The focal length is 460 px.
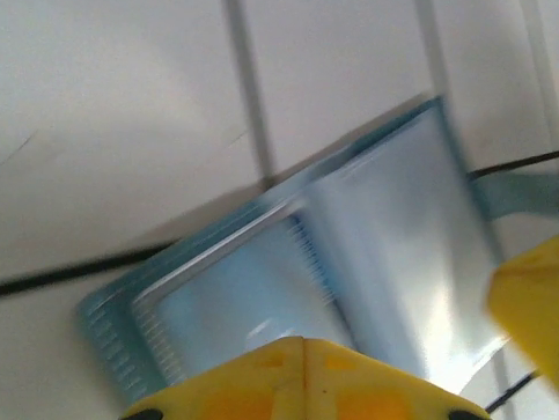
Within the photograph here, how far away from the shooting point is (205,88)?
0.135 meters

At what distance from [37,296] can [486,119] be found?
199 mm

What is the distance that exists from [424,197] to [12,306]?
13.7 centimetres

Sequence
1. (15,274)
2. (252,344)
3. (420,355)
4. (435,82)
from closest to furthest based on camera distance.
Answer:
1. (15,274)
2. (252,344)
3. (420,355)
4. (435,82)

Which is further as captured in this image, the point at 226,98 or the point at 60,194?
the point at 226,98

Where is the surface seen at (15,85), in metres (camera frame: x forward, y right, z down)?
(0.108, -0.062, -0.029)

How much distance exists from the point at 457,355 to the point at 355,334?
6.1cm

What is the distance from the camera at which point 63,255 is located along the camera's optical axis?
11.0cm

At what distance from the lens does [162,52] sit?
0.129 metres

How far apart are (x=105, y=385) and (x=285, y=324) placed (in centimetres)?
4.9

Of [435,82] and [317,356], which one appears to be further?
[435,82]

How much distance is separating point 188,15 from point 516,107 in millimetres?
180

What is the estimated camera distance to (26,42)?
0.360ft

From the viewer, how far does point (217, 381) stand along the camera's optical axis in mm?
74

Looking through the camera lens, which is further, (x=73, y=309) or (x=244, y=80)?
(x=244, y=80)

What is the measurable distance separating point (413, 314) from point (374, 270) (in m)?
0.026

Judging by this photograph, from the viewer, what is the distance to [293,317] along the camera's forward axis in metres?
0.134

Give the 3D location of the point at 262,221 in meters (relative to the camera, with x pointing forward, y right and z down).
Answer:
(0.132, -0.005, 0.003)

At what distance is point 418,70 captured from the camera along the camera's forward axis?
0.190m

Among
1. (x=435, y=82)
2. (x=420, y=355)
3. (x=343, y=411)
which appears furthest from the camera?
(x=435, y=82)

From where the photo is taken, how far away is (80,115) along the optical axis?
11.5 centimetres

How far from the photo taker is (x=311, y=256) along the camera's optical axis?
14.0 centimetres

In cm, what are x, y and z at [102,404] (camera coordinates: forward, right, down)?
(11.2, -4.2, 4.7)
